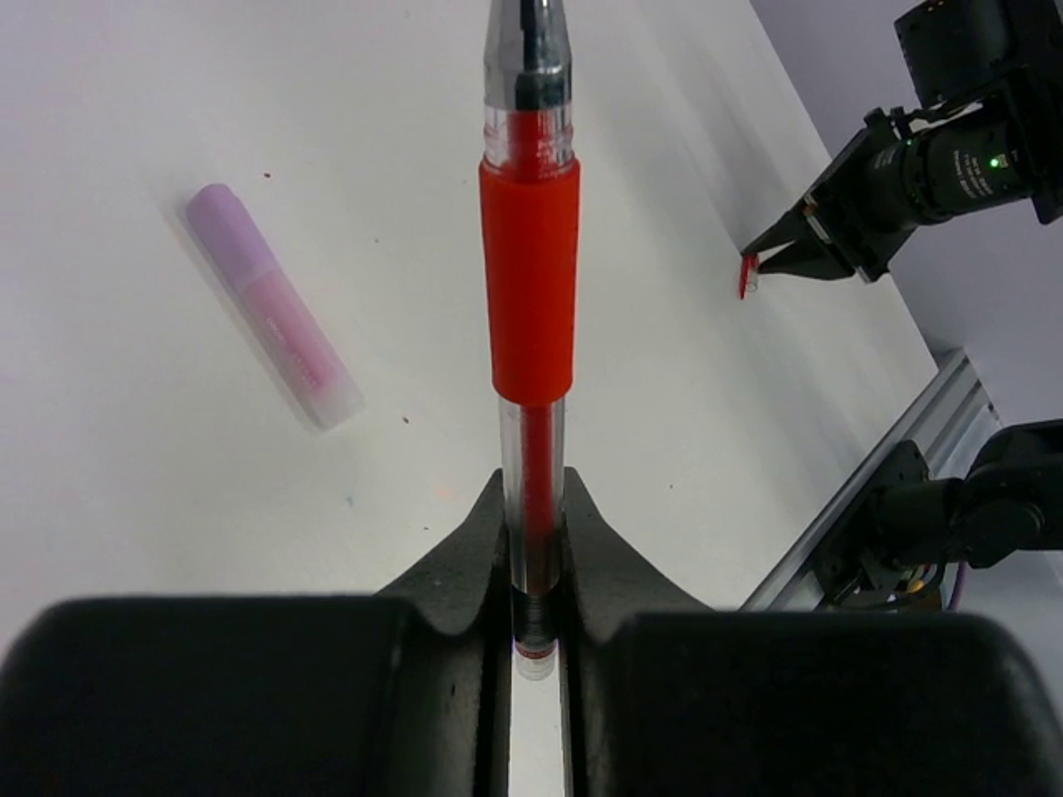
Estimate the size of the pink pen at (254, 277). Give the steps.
Real size: about 11.6 cm
Endpoints: (201, 192), (343, 418)
Size in the image = sqrt((343 - 201)^2 + (418 - 192)^2) = 267 px
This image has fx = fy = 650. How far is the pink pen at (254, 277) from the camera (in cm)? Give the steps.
Distance from the camera = focal length * real size / size in the image = 650 * 11.6 / 267 = 28.2 cm
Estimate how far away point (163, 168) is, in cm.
28.8
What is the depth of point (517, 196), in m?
0.063
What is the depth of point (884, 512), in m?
0.498
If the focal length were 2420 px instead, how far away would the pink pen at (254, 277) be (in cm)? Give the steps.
Distance from the camera = focal length * real size / size in the image = 2420 * 11.6 / 267 = 105.1 cm
